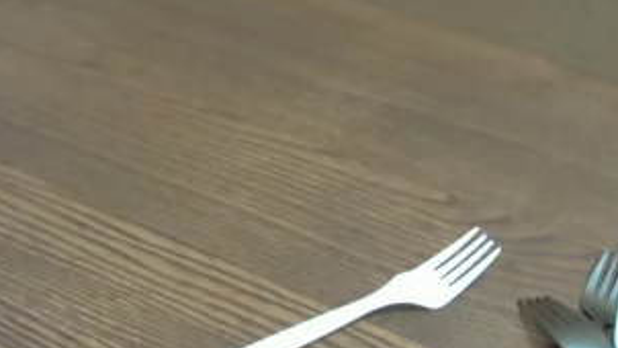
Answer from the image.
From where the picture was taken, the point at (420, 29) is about 61.0 cm away.
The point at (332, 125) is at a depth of 46.0 cm.
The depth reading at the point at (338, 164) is 42.2 cm.
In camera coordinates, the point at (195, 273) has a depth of 33.6 cm.
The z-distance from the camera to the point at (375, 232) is 37.3 cm.
